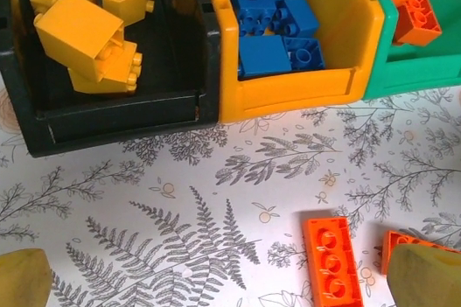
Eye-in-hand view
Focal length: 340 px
Work out how far left or right the black bin near (123, 124) is from the claw. Measure in cm. Number only. Positive means left.
+6

how far till the fingertips are even with the black bin near (123, 124)
Measure in cm. Number only.
13

